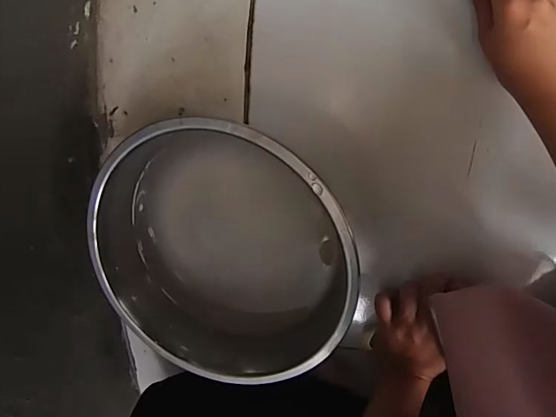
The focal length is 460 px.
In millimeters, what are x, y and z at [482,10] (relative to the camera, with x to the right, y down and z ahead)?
(145, -149, 288)

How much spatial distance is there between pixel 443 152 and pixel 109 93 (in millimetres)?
313

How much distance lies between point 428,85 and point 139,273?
0.30 meters

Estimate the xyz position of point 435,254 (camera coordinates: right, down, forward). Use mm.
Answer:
(138, 42, 384)

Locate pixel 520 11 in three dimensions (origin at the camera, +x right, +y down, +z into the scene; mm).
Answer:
(159, -137, 256)

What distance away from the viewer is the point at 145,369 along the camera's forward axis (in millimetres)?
541

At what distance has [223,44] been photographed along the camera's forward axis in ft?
1.20

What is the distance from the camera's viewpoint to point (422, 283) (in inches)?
14.79

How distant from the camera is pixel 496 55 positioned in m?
0.29

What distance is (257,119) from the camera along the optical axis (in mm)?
385

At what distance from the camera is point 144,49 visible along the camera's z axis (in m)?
0.39

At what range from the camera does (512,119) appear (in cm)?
33.5

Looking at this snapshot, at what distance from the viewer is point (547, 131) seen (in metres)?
0.28

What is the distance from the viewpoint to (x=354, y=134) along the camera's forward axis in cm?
36.5
